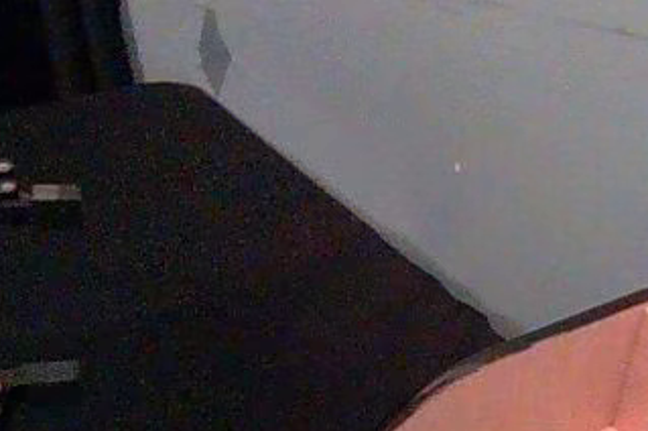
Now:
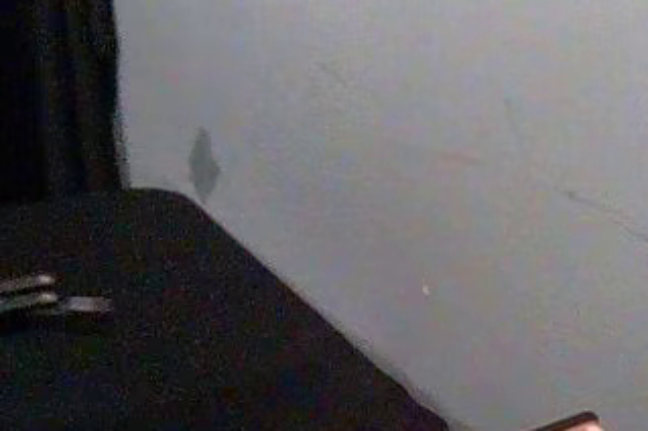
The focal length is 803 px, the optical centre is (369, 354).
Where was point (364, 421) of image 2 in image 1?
[394, 319]
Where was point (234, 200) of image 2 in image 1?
[247, 85]
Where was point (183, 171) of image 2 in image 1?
[194, 60]
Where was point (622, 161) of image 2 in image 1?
out of view
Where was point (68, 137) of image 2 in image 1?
[71, 33]
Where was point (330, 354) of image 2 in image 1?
[355, 248]
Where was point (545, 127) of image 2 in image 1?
out of view
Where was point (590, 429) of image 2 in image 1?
out of view
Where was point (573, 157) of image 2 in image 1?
out of view
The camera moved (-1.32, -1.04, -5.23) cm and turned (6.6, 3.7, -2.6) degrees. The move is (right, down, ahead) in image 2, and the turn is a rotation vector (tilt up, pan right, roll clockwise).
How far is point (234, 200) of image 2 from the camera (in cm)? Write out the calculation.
In image 1: (247, 85)
Lens distortion: small
Without the rotation = (247, 85) rotated by (-6.6, -3.7, 2.6) degrees = (208, 176)
Shift in x = 208 - 234 = -26 px
Pixels from centre = 208 - 369 = -161 px
Depth = (focal length × move right - pixels from centre × move ahead) / shift = (803 × (-1.32) - (-161) × (-5.23)) / (-26) = (-1059.96 - 842.03) / (-26) = -1901.99 / (-26) = 73.2 cm
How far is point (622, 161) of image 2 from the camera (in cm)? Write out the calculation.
In image 1: out of view, so can't triangulate
Depth ≈ 36.4 cm
